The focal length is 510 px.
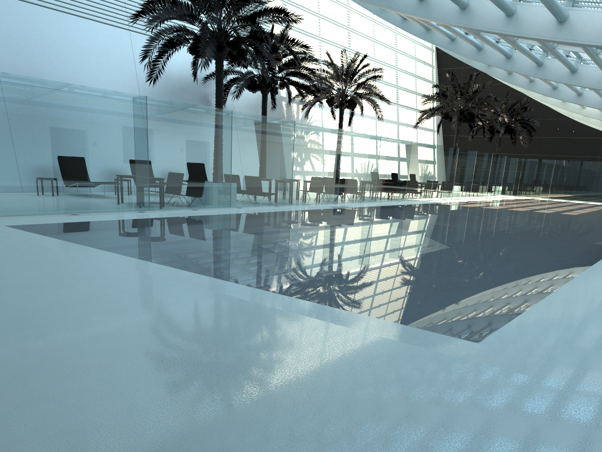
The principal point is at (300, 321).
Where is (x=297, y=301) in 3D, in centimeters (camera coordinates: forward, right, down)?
(532, -3, -21)

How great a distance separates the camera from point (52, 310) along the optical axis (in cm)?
439

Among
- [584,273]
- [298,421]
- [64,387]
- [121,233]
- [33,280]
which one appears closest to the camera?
[298,421]

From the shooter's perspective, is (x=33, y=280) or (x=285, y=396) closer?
(x=285, y=396)

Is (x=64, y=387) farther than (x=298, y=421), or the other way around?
(x=64, y=387)

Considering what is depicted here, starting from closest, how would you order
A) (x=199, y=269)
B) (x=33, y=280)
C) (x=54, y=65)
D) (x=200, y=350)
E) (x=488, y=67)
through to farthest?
(x=200, y=350), (x=33, y=280), (x=199, y=269), (x=54, y=65), (x=488, y=67)

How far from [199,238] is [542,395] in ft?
23.3

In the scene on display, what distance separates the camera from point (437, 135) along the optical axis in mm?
40727

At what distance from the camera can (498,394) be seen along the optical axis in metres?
3.24

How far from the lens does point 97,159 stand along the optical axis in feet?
37.6

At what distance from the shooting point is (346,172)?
1940 centimetres

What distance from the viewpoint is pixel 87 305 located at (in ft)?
15.1

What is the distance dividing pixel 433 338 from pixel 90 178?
31.9 ft

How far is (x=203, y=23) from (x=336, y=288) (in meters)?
13.2

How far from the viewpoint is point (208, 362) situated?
3.46 meters

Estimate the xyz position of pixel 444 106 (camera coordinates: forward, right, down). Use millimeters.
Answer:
(28408, 7934, -11917)

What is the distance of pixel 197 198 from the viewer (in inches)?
549

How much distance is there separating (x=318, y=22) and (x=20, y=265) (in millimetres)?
27489

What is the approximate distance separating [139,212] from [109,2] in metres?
11.0

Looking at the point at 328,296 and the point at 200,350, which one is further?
the point at 328,296

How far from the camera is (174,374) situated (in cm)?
325

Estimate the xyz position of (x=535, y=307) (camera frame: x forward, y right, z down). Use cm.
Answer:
(565, 259, -15)

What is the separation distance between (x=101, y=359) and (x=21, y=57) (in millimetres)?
16805
